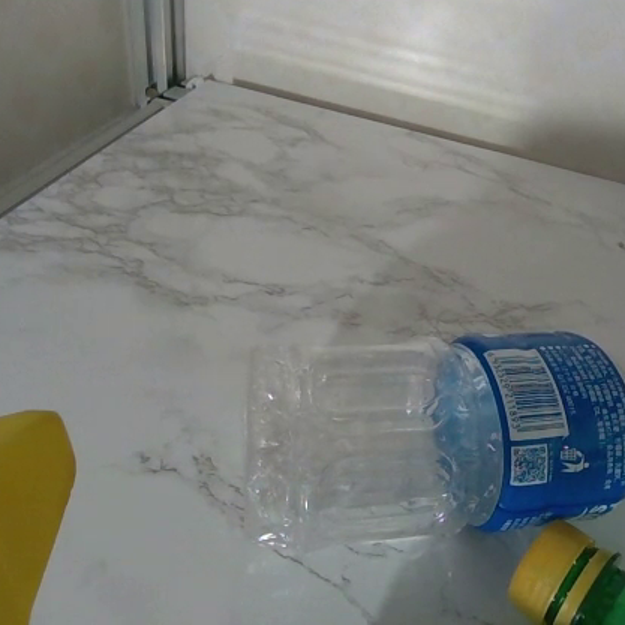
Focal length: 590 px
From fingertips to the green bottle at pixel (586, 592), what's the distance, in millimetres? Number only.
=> 106
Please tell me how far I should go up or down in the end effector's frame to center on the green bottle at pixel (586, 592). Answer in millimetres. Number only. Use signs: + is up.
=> -84
